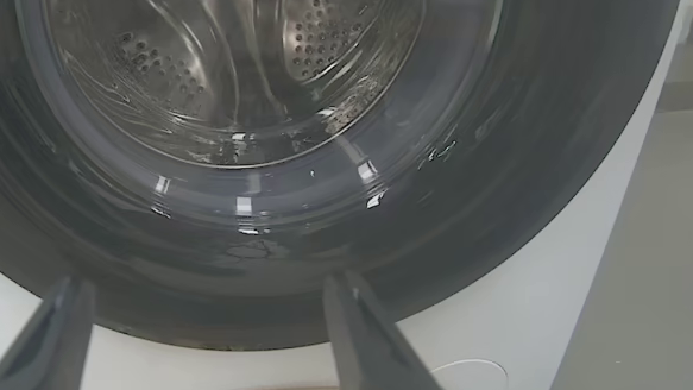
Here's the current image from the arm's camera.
Say the depth of the surface at (266, 290).
(a) 298.2 cm (b) 80.9 cm (c) 42.1 cm (d) 155.3 cm
-> (c) 42.1 cm
Depth reading at the surface at (553, 12)?
(a) 19.5 cm (b) 37.2 cm
-> (b) 37.2 cm
How far back from the lens is the surface at (524, 77)?
(a) 74.7 cm (b) 39.2 cm
-> (b) 39.2 cm
